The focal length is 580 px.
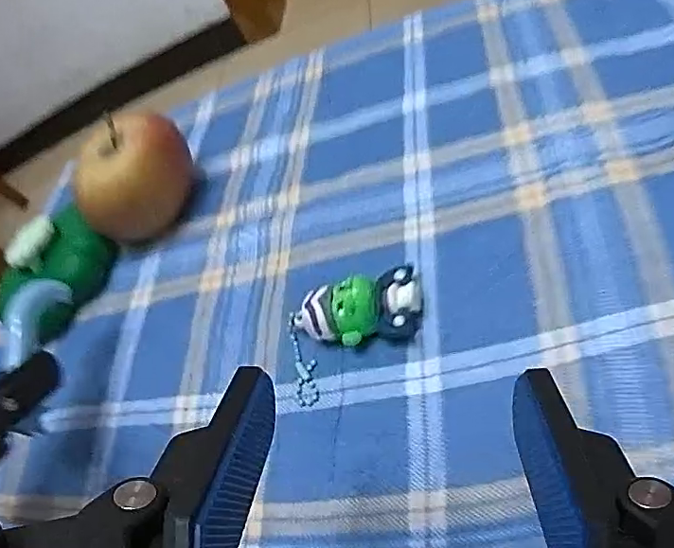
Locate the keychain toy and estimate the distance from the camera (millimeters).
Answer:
[361, 312], 206 millimeters

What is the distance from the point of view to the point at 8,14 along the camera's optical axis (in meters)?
1.62

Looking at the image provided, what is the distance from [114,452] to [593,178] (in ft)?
0.77

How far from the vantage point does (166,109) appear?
1769 millimetres

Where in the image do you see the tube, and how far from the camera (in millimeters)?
(29, 308), 239 millimeters

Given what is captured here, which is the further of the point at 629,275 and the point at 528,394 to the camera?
the point at 629,275

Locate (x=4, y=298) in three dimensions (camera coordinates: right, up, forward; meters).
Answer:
(-0.206, -0.018, 0.320)

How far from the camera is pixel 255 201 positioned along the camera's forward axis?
298mm

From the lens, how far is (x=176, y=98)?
1778 millimetres

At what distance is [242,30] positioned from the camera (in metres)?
1.72

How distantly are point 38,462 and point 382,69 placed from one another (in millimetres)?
285

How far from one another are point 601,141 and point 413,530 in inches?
6.60

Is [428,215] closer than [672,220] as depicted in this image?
No

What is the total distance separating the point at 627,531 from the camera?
0.232ft

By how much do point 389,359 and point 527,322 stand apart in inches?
1.99

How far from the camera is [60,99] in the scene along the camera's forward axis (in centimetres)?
192.0

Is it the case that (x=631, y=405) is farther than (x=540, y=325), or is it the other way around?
(x=540, y=325)

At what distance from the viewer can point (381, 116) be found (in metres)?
0.29

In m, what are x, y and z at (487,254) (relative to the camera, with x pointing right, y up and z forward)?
(0.056, 0.007, 0.215)
